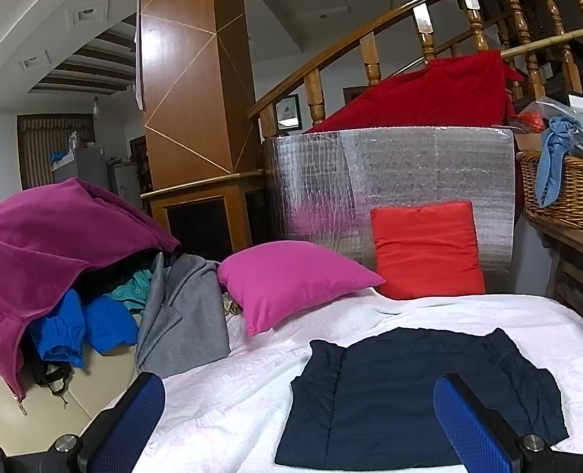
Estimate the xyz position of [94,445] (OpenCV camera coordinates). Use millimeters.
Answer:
(-53, 53, 58)

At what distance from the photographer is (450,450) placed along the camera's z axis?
1.146ft

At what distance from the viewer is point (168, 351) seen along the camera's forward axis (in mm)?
735

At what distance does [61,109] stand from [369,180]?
4.85 meters

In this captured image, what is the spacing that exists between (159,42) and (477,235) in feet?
4.98

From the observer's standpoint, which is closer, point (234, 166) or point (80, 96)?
point (234, 166)

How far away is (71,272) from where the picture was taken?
1.866 feet

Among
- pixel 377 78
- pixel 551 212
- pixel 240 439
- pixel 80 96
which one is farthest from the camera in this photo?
pixel 80 96

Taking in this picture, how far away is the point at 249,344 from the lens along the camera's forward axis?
32.47 inches

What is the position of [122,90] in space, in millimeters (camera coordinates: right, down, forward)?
(-2706, -2480, 4269)

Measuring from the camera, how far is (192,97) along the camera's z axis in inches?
42.85

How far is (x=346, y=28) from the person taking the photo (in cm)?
367.3

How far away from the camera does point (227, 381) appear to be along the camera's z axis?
2.162 feet

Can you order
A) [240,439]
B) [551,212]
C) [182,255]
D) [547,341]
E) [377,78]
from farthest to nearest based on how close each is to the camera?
[377,78] > [182,255] > [551,212] > [547,341] > [240,439]

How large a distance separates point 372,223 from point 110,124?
5.07 meters

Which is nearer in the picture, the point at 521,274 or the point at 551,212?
the point at 551,212

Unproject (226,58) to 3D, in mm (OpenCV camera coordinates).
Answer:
(-251, -709, 1093)

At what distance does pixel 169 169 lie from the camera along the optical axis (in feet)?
3.84

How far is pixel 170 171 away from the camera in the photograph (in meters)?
1.17

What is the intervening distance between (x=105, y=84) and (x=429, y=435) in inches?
209.00

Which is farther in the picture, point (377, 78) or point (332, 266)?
point (377, 78)

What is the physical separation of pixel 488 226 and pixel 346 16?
150.45 inches

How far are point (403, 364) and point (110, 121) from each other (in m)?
5.61
